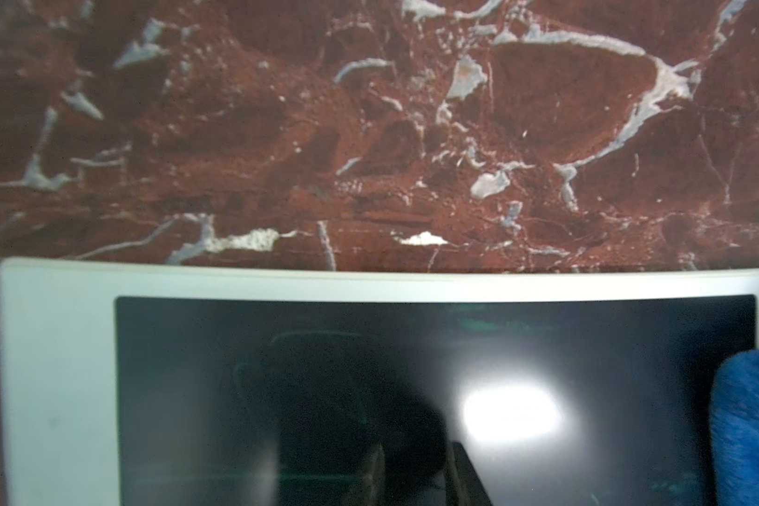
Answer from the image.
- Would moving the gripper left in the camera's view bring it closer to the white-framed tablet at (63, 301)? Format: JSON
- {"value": "yes"}
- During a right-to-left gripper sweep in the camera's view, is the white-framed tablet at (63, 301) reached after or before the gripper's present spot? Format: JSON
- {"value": "after"}
